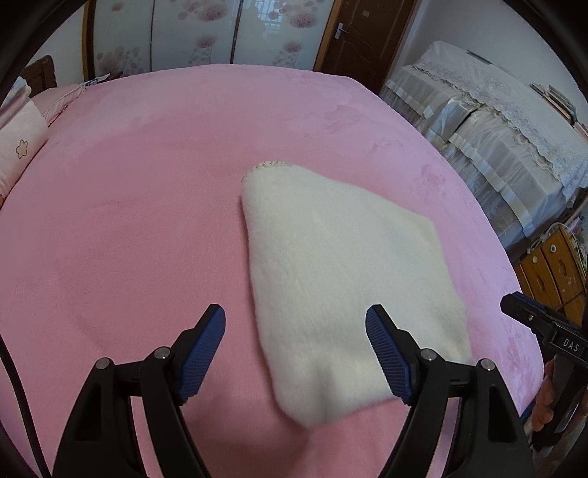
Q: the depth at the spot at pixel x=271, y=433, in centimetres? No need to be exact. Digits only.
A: 17
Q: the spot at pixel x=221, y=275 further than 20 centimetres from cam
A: yep
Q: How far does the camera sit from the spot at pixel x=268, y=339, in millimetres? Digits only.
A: 205
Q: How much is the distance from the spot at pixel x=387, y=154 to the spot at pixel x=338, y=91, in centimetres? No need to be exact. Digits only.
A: 56
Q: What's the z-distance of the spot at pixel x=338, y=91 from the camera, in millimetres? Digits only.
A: 842
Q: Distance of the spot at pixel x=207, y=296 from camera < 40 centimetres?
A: yep
